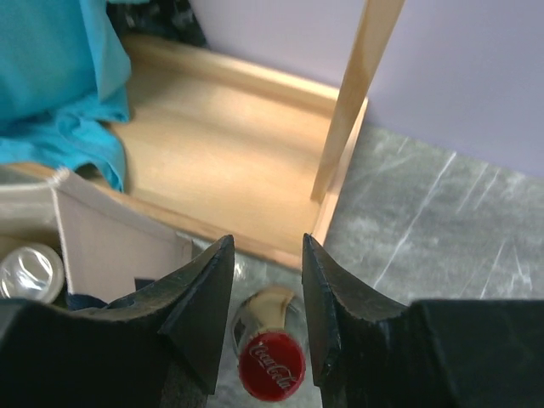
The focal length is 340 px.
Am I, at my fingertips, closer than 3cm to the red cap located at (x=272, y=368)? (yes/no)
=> No
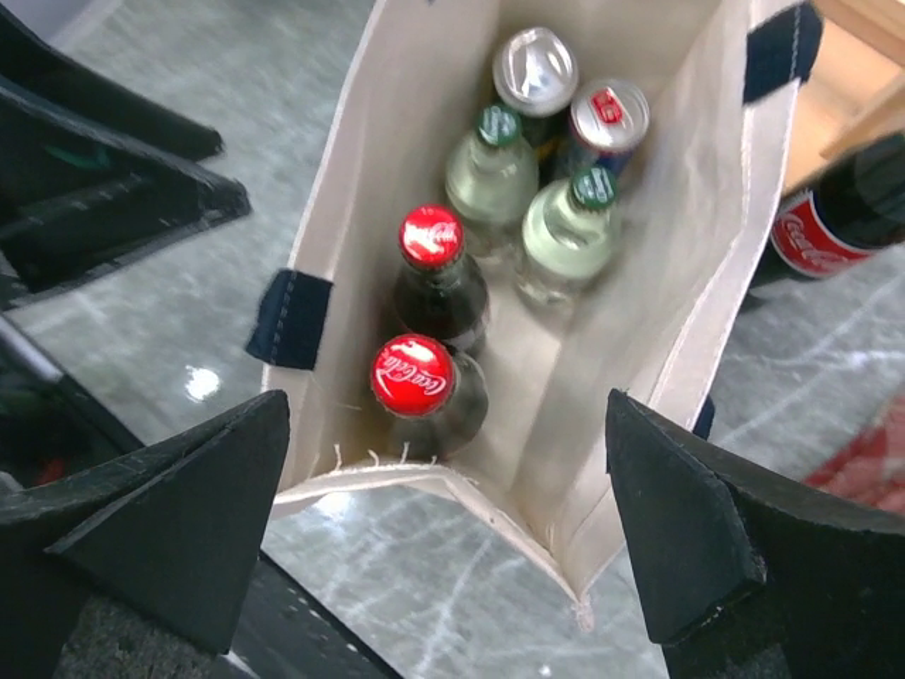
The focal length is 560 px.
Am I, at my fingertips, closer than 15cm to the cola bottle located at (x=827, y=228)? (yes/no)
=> No
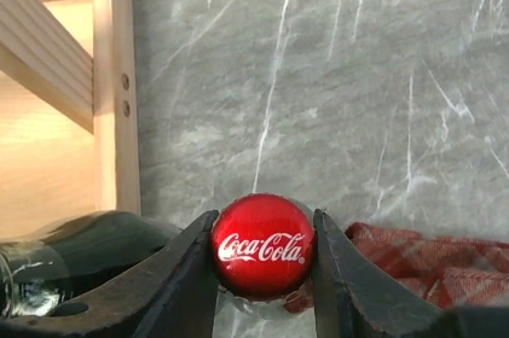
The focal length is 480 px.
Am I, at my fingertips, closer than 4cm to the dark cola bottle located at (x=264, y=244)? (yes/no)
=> Yes
